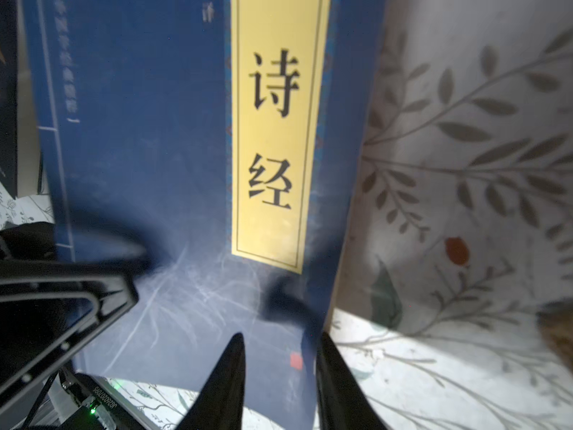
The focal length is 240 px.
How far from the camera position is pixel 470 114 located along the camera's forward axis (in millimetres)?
67

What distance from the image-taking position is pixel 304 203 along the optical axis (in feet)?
0.259

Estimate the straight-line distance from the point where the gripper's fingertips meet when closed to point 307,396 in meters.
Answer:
0.031

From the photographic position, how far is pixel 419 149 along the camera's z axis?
0.244ft

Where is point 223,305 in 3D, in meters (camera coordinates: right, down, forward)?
(-0.027, 0.036, 0.104)

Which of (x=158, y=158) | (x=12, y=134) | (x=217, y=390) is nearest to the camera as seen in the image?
(x=217, y=390)

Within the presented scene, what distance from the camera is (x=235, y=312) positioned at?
10.4 centimetres

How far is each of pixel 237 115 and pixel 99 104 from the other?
0.184 ft

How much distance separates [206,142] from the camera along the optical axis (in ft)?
0.266

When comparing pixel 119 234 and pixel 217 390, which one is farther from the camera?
pixel 119 234

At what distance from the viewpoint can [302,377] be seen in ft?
0.346

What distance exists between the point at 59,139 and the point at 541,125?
15.9cm

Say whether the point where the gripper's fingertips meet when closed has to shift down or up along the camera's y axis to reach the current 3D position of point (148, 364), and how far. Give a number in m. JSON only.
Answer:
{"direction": "down", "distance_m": 0.029}

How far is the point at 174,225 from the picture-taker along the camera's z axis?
0.096 metres

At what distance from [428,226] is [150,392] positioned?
0.292 metres

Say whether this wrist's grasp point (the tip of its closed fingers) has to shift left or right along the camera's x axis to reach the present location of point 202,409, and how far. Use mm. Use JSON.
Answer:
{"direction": "left", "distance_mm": 20}

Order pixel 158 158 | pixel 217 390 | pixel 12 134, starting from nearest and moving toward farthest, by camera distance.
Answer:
1. pixel 217 390
2. pixel 158 158
3. pixel 12 134

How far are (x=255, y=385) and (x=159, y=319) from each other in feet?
0.181

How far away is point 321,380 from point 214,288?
0.052 metres

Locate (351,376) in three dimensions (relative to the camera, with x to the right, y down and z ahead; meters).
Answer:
(0.019, 0.044, 0.071)

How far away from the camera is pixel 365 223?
0.293 feet

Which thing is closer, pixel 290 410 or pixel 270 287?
pixel 270 287

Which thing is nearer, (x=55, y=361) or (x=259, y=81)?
(x=259, y=81)

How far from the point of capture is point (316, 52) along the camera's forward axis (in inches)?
2.49

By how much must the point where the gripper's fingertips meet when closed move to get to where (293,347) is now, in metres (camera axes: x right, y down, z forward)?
(0.004, 0.003, 0.006)

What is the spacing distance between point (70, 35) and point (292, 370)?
14.6 cm

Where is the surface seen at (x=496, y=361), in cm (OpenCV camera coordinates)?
(7.2, 4.7, 8.4)
